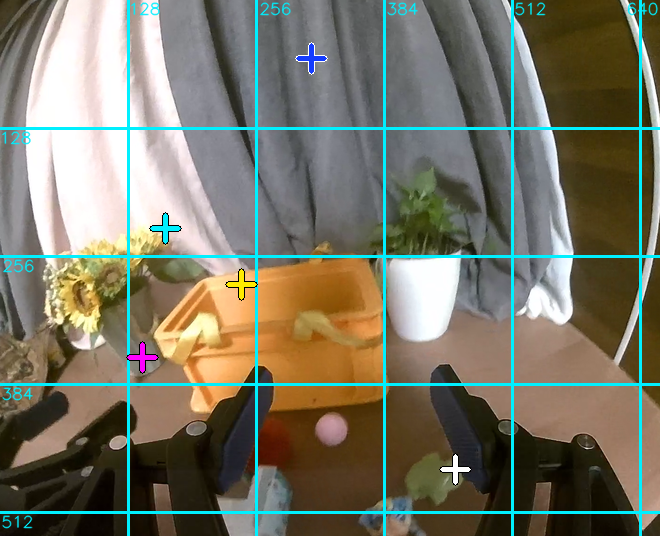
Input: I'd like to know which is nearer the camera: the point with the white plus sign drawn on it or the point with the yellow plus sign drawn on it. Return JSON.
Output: {"answer": "point with the white plus sign drawn on it"}
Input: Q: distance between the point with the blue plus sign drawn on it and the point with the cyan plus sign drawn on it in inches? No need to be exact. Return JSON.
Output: {"answer_in": 16}
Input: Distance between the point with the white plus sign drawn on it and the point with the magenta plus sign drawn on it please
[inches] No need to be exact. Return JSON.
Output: {"answer_in": 21}
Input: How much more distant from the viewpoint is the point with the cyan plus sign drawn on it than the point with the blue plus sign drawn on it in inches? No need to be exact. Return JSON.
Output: {"answer_in": 5}
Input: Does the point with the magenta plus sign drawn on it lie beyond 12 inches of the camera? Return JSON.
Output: {"answer": true}
